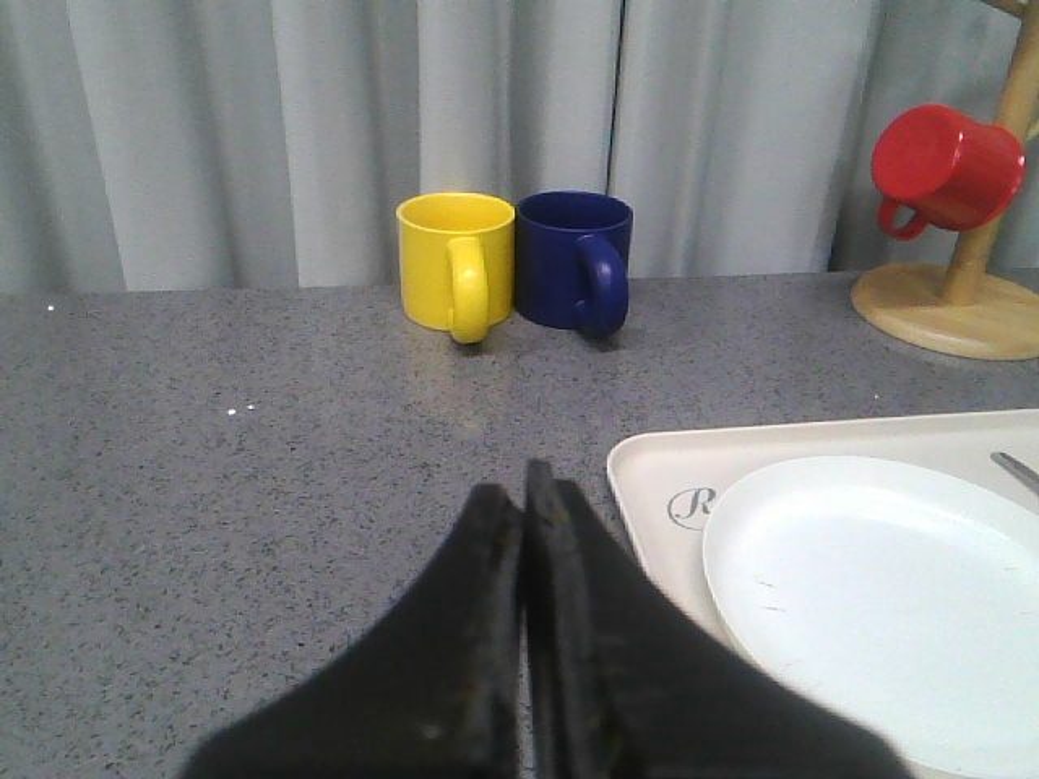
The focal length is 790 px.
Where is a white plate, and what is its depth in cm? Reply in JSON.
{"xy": [870, 580], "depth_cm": 38.1}
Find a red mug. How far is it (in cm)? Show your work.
Location: (947, 166)
Opposite edges: (940, 106), (957, 230)
Span in pixels = √((957 - 940)² + (230 - 106)²) = 125 px
Real span ≈ 8.4 cm
Distance = focal length · real span / span in pixels = 790 · 8.4 / 125 = 53.1 cm
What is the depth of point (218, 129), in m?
0.62
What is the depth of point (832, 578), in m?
0.38
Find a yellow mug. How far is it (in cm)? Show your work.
Location: (456, 234)
Opposite edges: (400, 267), (513, 267)
Span in pixels = 513 - 400 = 113 px
Real span ≈ 8.6 cm
Distance = focal length · real span / span in pixels = 790 · 8.6 / 113 = 60.1 cm
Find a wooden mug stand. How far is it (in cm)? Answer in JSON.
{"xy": [965, 312], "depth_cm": 61.5}
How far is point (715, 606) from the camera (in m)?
0.37
